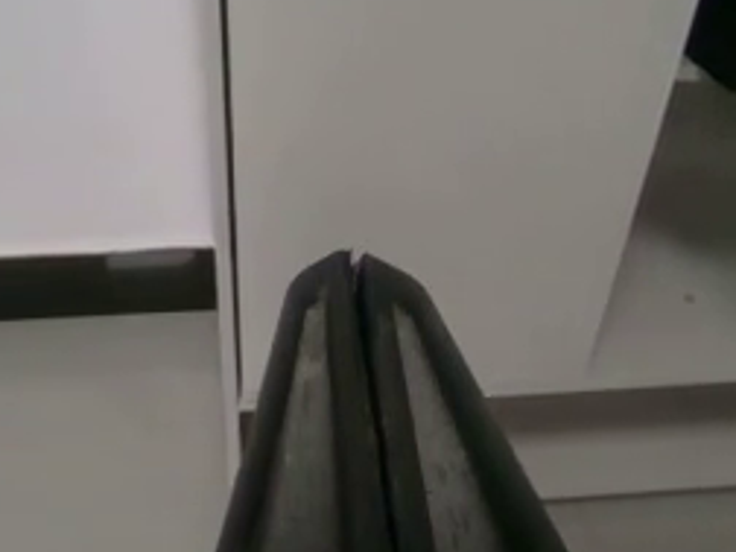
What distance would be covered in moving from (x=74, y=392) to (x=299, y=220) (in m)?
0.387

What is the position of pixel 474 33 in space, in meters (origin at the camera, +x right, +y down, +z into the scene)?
(0.054, -0.125, 0.513)

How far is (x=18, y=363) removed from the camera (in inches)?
34.16

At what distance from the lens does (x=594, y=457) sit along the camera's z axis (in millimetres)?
795

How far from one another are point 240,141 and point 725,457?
1.681 ft

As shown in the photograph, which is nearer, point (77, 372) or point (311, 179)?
point (311, 179)

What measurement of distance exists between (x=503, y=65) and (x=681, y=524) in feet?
1.457

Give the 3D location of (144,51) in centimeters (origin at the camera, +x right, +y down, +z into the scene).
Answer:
(-18.4, -18.3, 78.2)

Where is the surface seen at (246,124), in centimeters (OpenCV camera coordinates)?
(-6.6, -8.0, 51.4)

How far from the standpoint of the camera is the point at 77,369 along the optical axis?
0.866 metres

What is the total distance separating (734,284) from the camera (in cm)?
79.8

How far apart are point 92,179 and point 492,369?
40.3cm

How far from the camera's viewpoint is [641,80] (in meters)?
0.551

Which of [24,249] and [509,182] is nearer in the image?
[509,182]

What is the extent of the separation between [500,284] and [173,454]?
339 mm

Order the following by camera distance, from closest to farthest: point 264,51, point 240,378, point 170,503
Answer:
point 264,51, point 240,378, point 170,503

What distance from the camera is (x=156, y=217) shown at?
0.878 m

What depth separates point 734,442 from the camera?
0.816 metres

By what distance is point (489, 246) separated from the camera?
60.5 centimetres

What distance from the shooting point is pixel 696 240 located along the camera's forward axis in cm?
83.5

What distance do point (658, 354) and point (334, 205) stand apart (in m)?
0.310

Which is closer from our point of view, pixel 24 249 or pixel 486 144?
pixel 486 144

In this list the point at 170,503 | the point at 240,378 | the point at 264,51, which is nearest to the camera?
the point at 264,51
